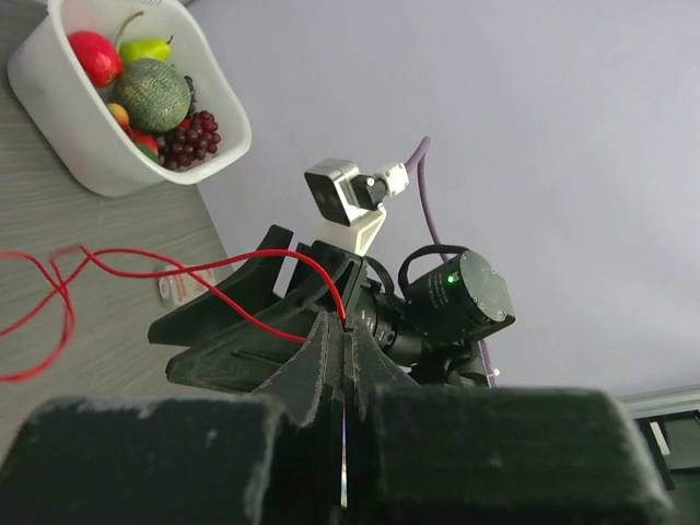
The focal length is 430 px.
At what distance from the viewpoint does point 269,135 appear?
0.860 metres

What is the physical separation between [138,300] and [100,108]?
11.15 inches

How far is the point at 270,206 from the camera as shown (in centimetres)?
89.8

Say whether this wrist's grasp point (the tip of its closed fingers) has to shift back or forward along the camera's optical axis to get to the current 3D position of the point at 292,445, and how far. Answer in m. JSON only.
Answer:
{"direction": "back", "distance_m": 0.105}

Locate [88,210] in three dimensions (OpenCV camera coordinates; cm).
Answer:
(-38.8, -8.0, 62.7)

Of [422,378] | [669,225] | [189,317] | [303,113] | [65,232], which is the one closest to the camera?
[189,317]

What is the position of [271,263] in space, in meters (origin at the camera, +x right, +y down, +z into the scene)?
(-0.059, -0.001, 0.319)

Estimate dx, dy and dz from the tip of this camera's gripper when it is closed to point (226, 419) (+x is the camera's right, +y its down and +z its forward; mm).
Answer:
(-6, -6, -117)

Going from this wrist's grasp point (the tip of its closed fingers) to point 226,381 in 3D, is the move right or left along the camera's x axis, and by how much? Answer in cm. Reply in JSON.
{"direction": "left", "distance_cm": 6.8}

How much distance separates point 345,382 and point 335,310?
182mm

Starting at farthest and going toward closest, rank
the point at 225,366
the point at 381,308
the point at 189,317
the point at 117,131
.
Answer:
the point at 117,131
the point at 381,308
the point at 189,317
the point at 225,366

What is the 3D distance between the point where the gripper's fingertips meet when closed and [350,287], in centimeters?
11.4

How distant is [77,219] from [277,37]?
0.486 metres

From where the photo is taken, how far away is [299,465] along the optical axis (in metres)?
0.050

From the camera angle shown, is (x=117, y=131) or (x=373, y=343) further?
(x=117, y=131)

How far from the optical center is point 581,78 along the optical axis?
26.45 inches

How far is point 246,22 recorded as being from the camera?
32.14 inches

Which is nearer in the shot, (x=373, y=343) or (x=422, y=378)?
(x=373, y=343)

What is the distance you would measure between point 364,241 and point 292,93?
0.625 meters

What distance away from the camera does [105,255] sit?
24.85 inches

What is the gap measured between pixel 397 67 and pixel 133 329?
0.614 metres

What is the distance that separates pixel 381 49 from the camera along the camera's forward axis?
755 mm

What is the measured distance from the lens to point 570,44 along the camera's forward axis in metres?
0.664

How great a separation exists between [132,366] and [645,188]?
0.837 m

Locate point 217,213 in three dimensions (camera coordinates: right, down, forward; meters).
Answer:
(-0.281, -0.107, 0.898)

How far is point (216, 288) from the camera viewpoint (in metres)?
0.305
